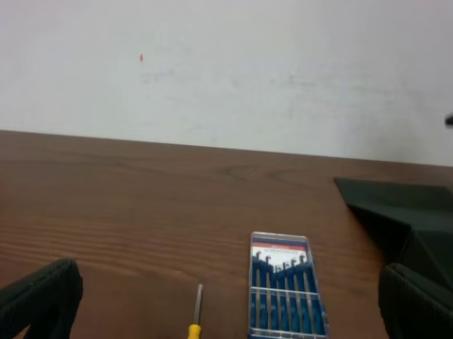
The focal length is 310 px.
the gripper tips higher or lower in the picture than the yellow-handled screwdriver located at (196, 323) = higher
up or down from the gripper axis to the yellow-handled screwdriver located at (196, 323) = down
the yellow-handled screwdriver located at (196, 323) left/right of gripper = left
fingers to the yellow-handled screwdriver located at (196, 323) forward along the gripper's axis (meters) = 0.118
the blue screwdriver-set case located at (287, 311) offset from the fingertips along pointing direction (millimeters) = 124
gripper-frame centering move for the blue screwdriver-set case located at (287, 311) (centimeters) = right 5.2, down 16.8
